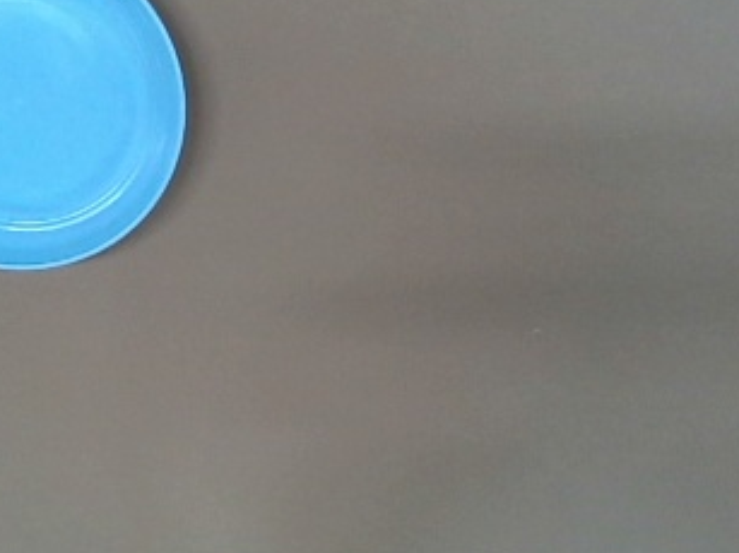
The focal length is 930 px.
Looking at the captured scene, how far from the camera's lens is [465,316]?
24.54 inches

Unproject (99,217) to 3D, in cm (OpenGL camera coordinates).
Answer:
(-16.3, 3.6, -54.8)

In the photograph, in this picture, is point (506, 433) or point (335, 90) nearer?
point (335, 90)

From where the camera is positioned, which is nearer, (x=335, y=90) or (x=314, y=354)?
(x=335, y=90)

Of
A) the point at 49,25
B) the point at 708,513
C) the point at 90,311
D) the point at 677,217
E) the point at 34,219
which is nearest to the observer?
the point at 49,25

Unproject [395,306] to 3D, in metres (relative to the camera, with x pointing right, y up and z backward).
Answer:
(0.016, -0.019, -0.613)

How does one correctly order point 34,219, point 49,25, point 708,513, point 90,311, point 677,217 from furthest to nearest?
point 708,513
point 677,217
point 90,311
point 34,219
point 49,25

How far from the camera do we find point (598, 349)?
2.121ft

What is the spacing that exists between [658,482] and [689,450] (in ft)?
0.10

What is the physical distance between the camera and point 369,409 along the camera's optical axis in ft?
2.09

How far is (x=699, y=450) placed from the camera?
0.69m

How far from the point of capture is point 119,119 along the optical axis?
537 mm

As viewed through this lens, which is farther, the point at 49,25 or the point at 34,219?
the point at 34,219

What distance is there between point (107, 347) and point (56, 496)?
12.0cm

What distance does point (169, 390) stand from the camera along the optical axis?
61.1cm

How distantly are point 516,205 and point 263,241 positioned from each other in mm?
161

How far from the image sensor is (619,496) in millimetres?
691

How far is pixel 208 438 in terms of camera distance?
0.63m

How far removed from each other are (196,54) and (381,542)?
1.202ft

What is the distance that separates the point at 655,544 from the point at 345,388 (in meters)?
0.27

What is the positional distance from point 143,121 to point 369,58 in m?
0.14

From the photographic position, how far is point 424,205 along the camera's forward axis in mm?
592

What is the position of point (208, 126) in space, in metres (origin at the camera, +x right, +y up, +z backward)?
(-0.098, 0.091, -0.553)
